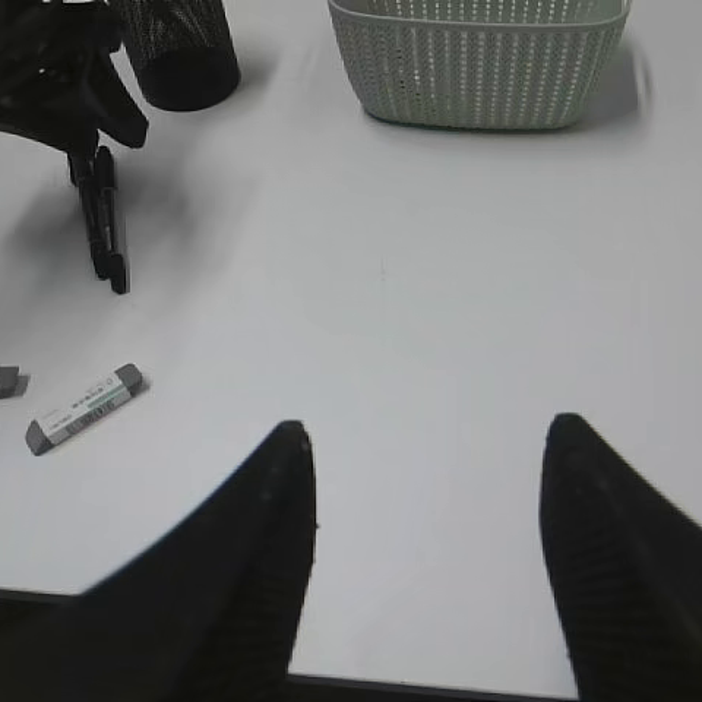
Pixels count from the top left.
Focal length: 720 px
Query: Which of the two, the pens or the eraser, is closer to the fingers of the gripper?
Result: the eraser
